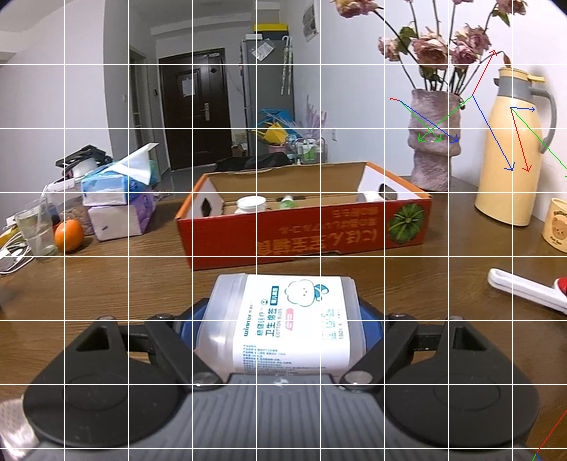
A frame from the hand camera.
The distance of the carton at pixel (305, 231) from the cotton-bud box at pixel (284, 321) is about 20.2 centimeters.
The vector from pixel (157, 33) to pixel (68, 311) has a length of 479.4 centimeters.
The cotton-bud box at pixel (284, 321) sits 11.1 centimeters from the camera.
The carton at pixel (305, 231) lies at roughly 30.7 centimeters from the camera.
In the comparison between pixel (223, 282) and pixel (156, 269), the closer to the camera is pixel (223, 282).
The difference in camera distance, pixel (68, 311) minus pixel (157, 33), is -279.8 centimeters.
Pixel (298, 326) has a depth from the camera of 10.9 centimeters.
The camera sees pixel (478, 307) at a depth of 21.9 centimeters.
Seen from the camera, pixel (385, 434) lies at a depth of 3.9 centimeters.
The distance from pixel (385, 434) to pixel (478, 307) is 26.3 centimeters.
